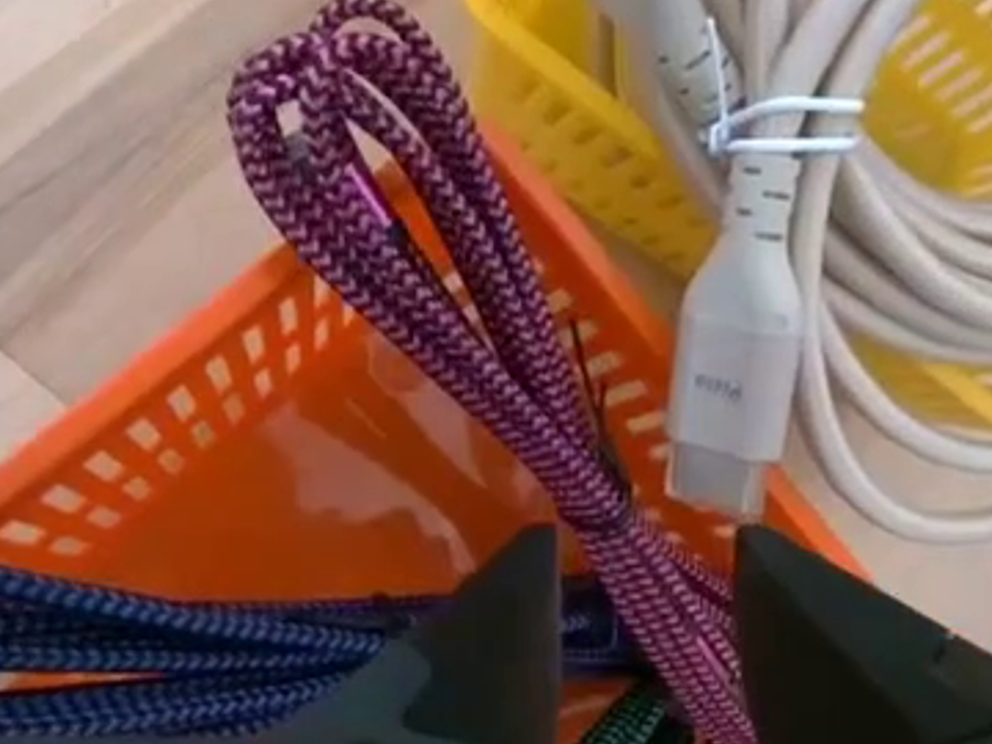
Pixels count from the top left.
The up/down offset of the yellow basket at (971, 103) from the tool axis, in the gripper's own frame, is 5.3 centimeters up.
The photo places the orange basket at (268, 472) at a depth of 17.5 centimeters.
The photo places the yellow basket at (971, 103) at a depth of 24.0 centimeters.
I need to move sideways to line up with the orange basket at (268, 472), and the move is 7.0 centimeters to the left.
